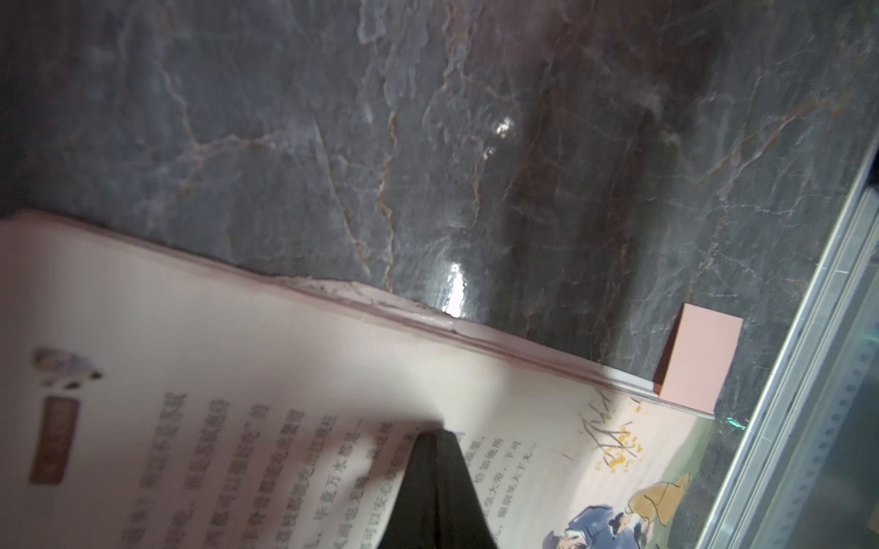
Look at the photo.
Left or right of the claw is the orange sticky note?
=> right
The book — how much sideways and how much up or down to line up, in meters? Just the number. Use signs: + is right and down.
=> -0.052, -0.029
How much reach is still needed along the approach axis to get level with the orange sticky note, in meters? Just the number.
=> 0.054
